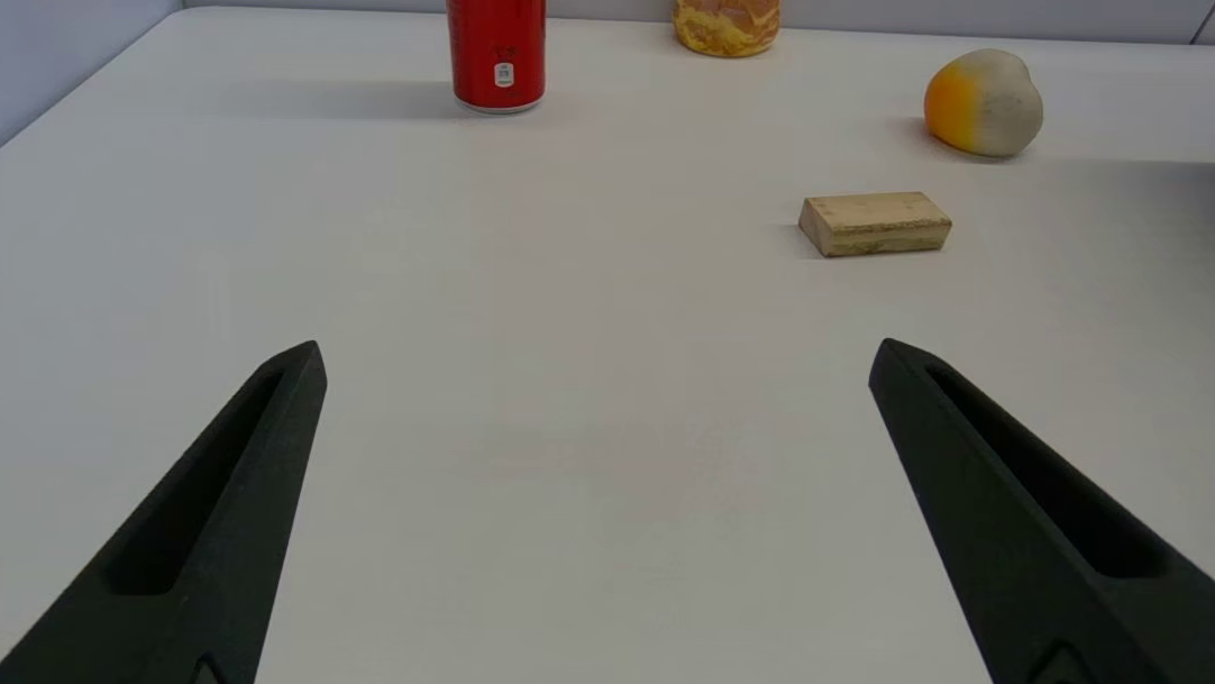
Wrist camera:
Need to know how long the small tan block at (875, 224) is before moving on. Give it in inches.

I make the small tan block at (875, 224) about 2.7 in.

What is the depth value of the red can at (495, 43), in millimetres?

Close to 410 mm.

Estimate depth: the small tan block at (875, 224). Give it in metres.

Roughly 0.331 m.

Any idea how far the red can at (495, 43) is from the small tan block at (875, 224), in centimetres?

That's roughly 23.2 cm.

